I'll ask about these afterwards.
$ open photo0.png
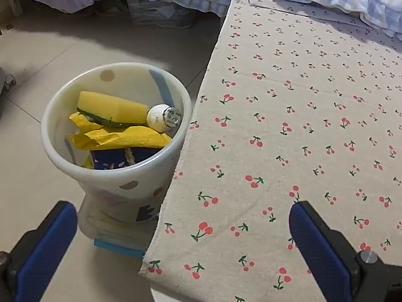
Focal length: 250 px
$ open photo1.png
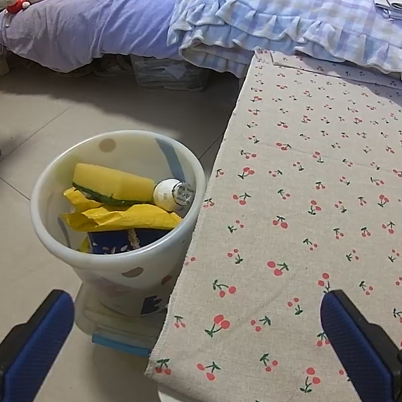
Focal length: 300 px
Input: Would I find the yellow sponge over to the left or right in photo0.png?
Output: Left
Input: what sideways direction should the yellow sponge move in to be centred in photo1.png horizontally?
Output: Right
